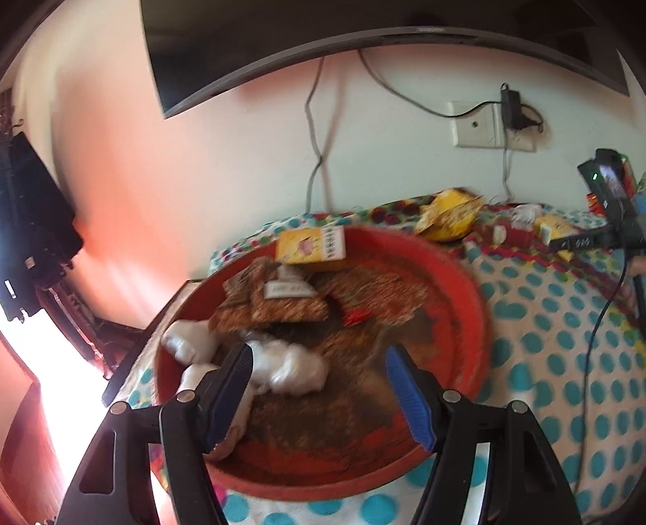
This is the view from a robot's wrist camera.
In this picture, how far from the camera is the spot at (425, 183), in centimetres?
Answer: 42.4 centimetres or so.
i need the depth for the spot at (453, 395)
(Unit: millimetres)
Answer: It's about 68 millimetres away.
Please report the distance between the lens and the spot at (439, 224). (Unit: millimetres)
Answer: About 310 millimetres from the camera.
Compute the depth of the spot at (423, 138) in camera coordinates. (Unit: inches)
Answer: The depth is 14.9 inches.
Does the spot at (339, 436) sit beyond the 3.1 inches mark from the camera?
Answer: yep
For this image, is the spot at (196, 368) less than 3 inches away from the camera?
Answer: nope
